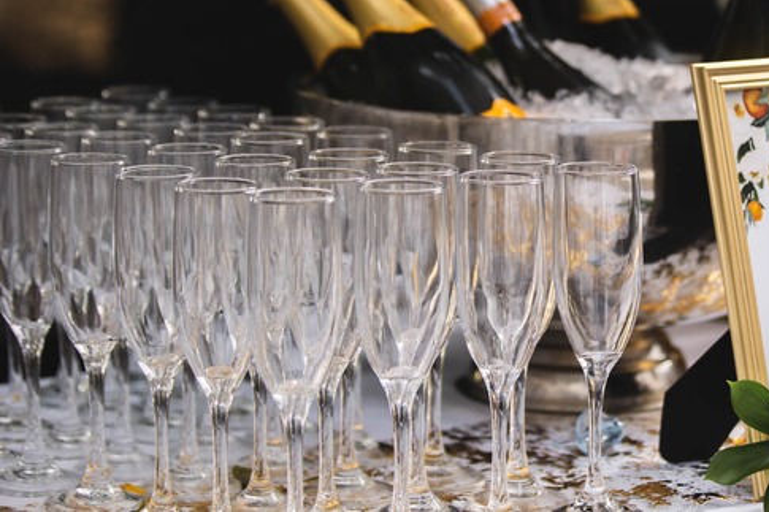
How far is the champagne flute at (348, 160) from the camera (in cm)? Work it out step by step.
Opposite edges: (312, 151), (382, 163)
True size ~ 4.6 cm
Size in the image = sqrt((382 - 312)**2 + (163 - 151)**2) = 71 px
Focal length ~ 2800 px
Distance = focal length * true size / size in the image = 2800 * 4.6 / 71 = 181.4 cm
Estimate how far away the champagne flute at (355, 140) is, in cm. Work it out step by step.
Opposite edges: (316, 134), (392, 140)
True size ~ 5.2 cm
Size in the image = sqrt((392 - 316)**2 + (140 - 134)**2) = 76 px
Distance = focal length * true size / size in the image = 2800 * 5.2 / 76 = 191.6 cm
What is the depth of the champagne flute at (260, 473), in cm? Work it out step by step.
Opposite edges: (254, 153), (254, 511)
True size ~ 22.6 cm
Size in the image = 511 - 153 = 358 px
Distance = focal length * true size / size in the image = 2800 * 22.6 / 358 = 176.8 cm
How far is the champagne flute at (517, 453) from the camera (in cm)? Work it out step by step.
Opposite edges: (517, 150), (517, 497)
True size ~ 22.3 cm
Size in the image = 497 - 150 = 347 px
Distance = focal length * true size / size in the image = 2800 * 22.3 / 347 = 179.9 cm
